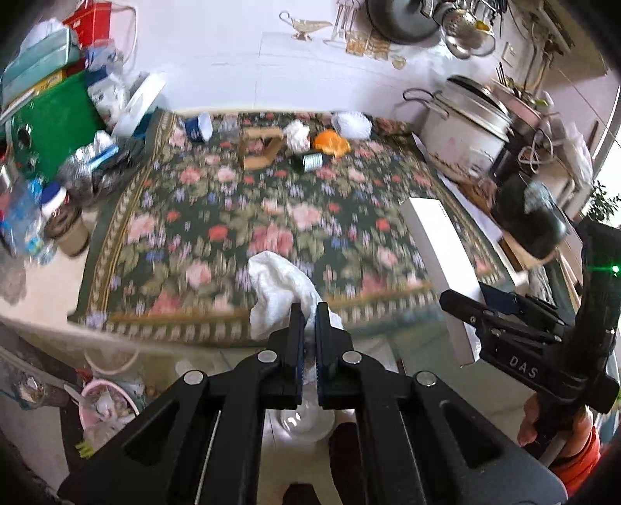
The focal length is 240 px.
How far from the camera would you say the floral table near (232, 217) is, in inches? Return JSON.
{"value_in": 13.1}

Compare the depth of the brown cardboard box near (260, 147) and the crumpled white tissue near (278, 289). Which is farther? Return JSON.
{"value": "brown cardboard box"}

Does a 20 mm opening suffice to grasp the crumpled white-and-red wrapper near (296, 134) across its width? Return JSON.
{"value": false}

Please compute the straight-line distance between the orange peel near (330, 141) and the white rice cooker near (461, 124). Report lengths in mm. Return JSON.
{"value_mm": 351}

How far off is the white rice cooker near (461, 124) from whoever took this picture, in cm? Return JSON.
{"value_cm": 44.8}

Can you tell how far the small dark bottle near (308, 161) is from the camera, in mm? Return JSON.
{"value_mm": 419}

